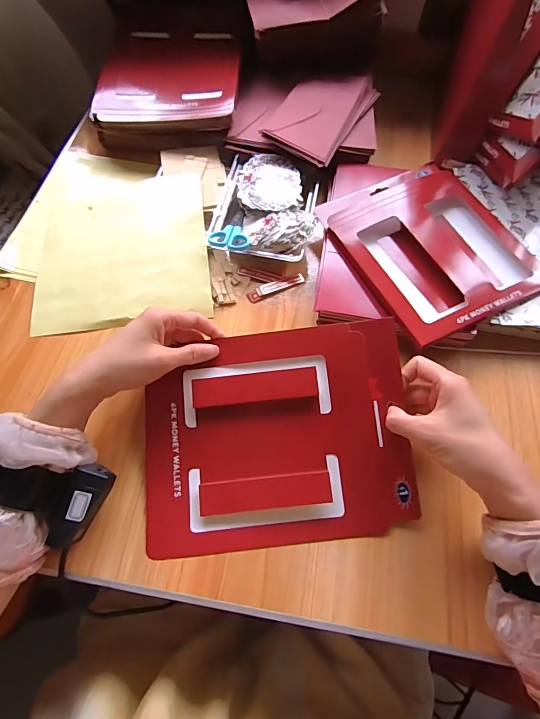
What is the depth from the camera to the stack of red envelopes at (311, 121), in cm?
55.8
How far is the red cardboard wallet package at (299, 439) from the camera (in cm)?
37.6
